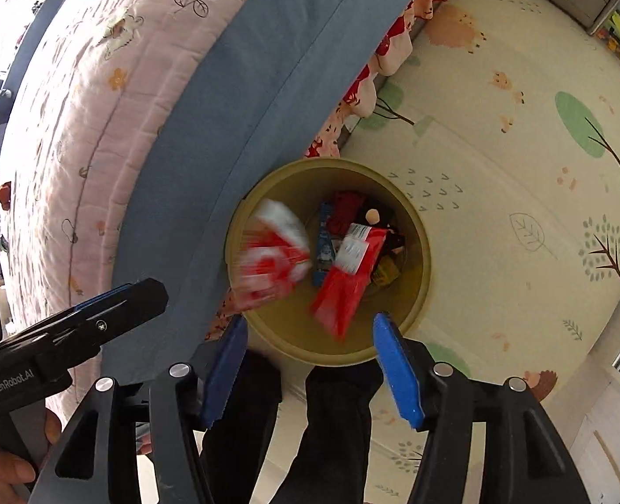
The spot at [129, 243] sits 0.208 m from the camera.
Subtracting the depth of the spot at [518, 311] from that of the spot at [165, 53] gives -0.347 m.
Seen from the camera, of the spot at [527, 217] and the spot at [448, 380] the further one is the spot at [527, 217].
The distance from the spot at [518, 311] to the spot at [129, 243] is 0.716 m.
